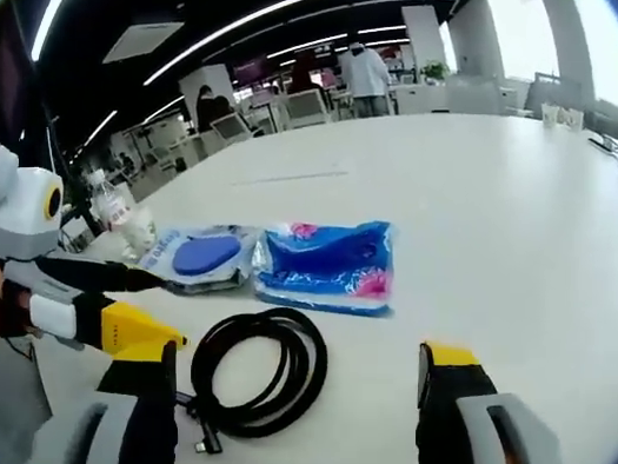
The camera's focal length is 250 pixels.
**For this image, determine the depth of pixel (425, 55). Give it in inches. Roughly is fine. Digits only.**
151

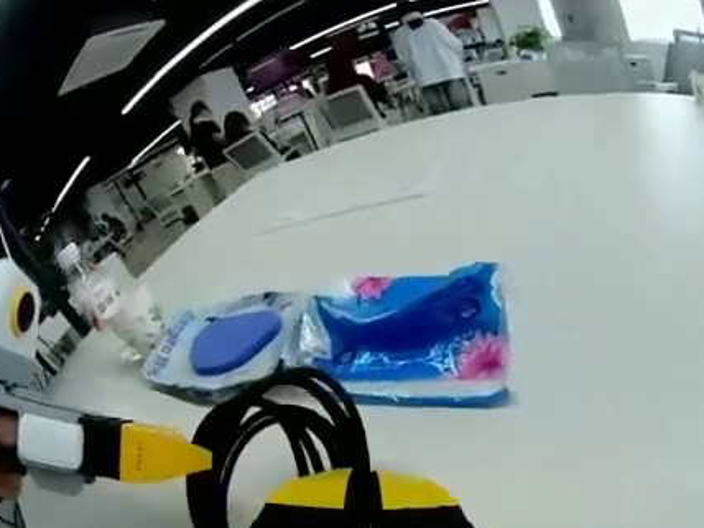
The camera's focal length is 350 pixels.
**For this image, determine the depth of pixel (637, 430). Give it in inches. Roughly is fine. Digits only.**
4

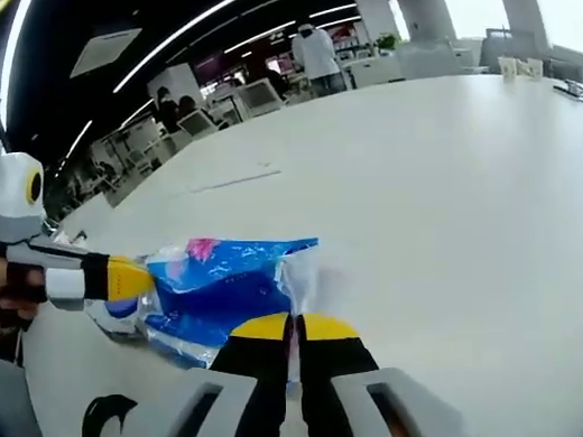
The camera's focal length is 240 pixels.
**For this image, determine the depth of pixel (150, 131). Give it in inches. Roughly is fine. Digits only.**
188

